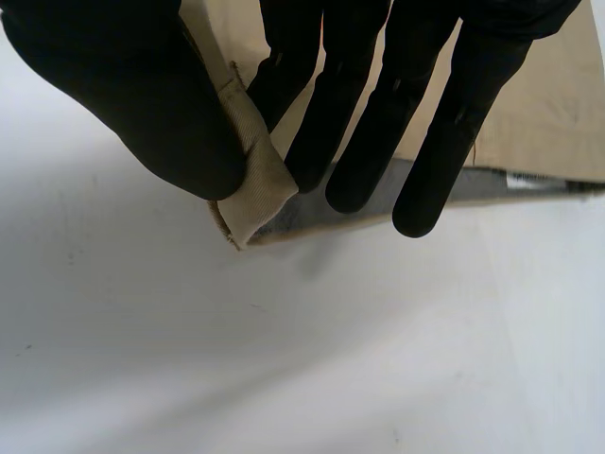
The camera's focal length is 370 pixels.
nearest pick (the point at (436, 335), the point at (322, 340)): the point at (322, 340)
viewer distance to the point at (331, 394): 0.189 meters
estimated depth of the point at (553, 396): 0.252 meters
